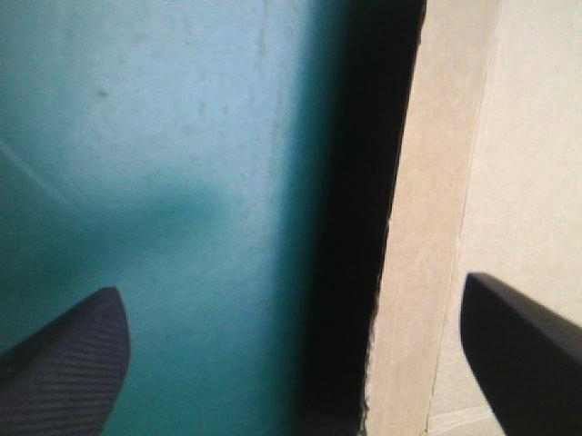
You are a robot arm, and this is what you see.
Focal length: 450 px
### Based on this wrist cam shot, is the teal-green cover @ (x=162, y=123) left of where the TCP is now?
Yes.

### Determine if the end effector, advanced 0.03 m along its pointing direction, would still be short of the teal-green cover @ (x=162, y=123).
Yes.

